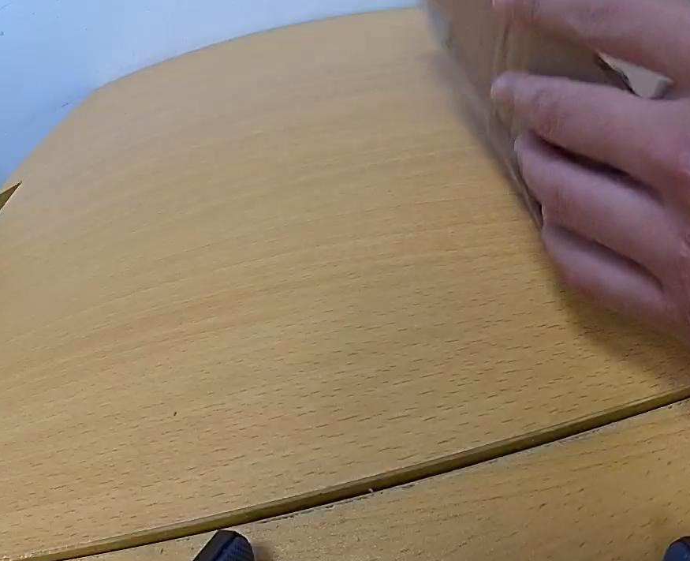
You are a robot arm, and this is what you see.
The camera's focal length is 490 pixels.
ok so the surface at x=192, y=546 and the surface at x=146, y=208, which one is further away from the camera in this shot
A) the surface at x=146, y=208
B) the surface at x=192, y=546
A

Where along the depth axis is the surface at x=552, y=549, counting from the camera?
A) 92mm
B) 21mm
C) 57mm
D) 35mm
A

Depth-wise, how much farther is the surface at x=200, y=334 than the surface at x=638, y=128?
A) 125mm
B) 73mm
B

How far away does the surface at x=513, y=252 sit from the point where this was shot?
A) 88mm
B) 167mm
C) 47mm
B

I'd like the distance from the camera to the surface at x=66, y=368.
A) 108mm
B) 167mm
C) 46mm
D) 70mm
B

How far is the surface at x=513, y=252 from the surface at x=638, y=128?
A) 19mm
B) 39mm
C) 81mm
C

